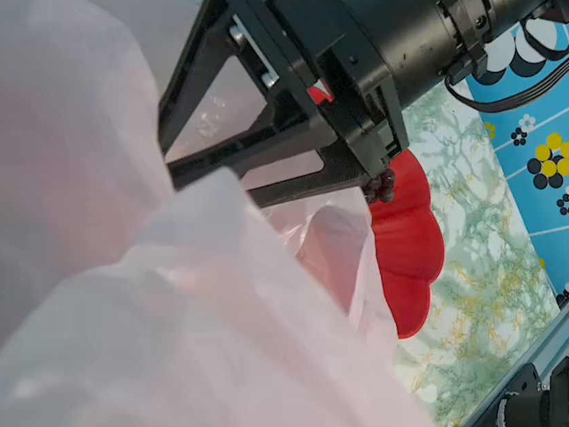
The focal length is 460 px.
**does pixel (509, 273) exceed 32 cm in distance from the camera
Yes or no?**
yes

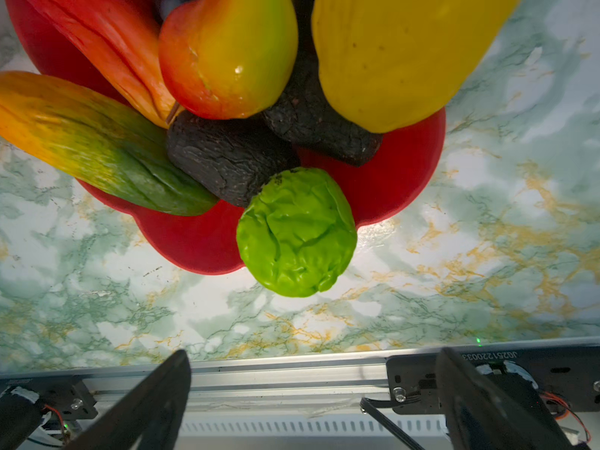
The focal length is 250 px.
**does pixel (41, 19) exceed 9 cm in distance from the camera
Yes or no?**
yes

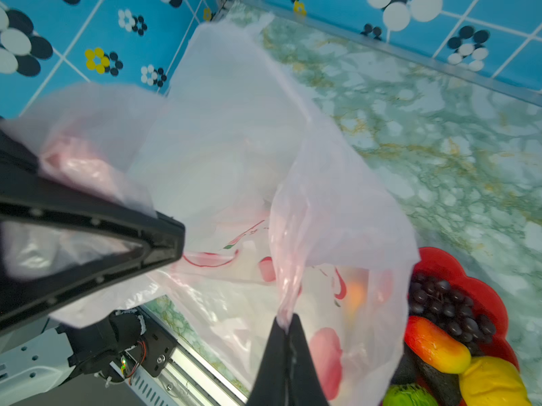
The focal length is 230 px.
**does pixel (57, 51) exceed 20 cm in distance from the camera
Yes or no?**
yes

